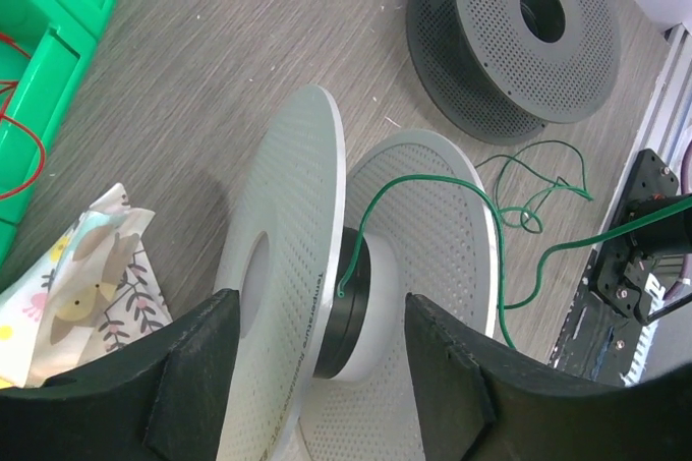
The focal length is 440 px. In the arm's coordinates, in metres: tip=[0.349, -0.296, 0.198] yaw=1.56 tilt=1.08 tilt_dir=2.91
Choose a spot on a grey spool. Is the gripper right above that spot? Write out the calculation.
Grey spool: pixel (515, 58)
Going straight down, the gripper lands at: (320, 299)
Gap right in the picture ≈ 0.213 m
Gap up in the picture ≈ 0.202 m
Picture right, in the arm's axes = (cos(yaw), sin(yaw)) = (cos(1.56), sin(1.56)) = (0.011, 1.000)
Picture up, in the arm's axes = (-sin(yaw), cos(yaw)) = (-1.000, 0.011)
Move = gap right * picture right + gap up * picture up = 0.213 * (0.011, 1.000) + 0.202 * (-1.000, 0.011) = (-0.200, 0.215) m
Goal = tip + move = (0.349, -0.296) + (-0.200, 0.215) = (0.149, -0.081) m
Distance to move = sqrt((-0.200)^2 + 0.215^2) = 0.294 m
Lined up (within 0.02 m)? 0.294 >= 0.02, so no
